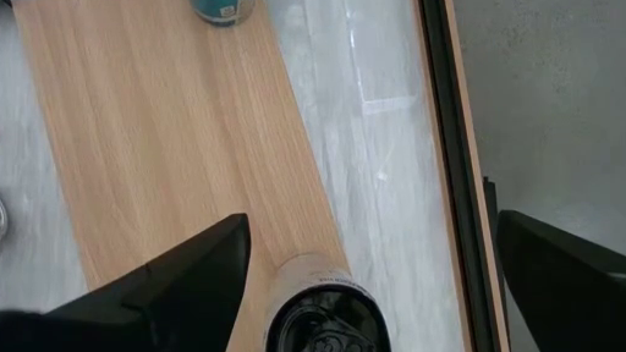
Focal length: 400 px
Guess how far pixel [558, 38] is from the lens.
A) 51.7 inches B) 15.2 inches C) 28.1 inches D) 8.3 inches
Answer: A)
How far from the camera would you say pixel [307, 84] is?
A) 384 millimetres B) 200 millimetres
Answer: A)
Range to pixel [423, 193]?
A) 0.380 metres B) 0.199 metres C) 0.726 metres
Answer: A)
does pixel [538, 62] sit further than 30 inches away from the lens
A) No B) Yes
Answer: B)
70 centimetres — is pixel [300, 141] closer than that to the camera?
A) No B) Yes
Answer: B)
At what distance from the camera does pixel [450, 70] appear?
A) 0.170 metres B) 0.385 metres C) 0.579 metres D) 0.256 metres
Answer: B)
